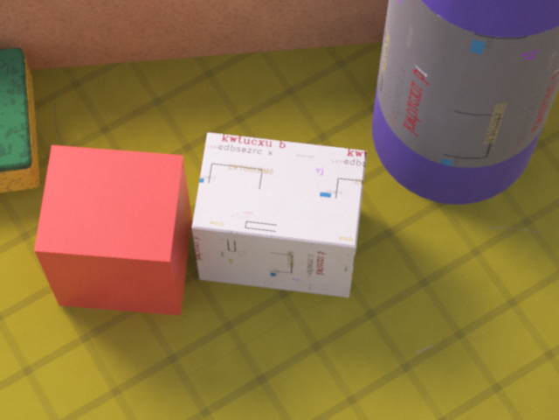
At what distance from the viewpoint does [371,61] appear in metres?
0.654

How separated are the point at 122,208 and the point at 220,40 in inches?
4.94

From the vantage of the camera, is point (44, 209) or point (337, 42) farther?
point (337, 42)

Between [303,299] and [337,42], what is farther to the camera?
[337,42]

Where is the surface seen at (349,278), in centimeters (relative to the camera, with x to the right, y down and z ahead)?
(3.0, 2.9, 58.5)

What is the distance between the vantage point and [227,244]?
0.566 meters

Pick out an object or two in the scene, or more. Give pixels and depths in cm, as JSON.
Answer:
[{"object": "box", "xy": [278, 214], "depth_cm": 55.6}]

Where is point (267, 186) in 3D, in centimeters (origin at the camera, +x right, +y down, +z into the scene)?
(-0.5, -0.9, 56.1)

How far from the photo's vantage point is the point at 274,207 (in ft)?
1.828

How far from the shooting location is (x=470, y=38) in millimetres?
492

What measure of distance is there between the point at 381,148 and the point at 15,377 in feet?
0.629

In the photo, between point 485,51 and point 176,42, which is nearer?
point 485,51

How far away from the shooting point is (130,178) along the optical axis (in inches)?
21.93

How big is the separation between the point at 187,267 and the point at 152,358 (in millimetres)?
44

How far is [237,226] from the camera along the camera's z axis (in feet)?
1.818

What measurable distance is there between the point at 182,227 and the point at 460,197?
12.9 centimetres

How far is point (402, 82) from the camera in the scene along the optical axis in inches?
21.78

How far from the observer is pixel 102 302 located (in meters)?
0.596
